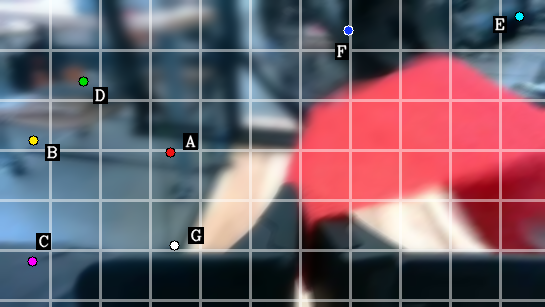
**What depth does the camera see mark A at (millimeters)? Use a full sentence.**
Mark A lies at roughly 2101mm from the camera.

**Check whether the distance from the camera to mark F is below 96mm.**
no

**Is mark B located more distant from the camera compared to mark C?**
yes

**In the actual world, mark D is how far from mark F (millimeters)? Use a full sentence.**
The distance separating mark D and mark F is roughly 2697mm.

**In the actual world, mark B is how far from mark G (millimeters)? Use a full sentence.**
The distance separating mark B and mark G is roughly 2505mm.

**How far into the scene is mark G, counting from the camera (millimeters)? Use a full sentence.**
From the lens, mark G is about 423mm away.

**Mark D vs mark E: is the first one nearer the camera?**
no

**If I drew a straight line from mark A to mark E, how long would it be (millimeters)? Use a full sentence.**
The 3D distance between mark A and mark E comes to 2124mm.

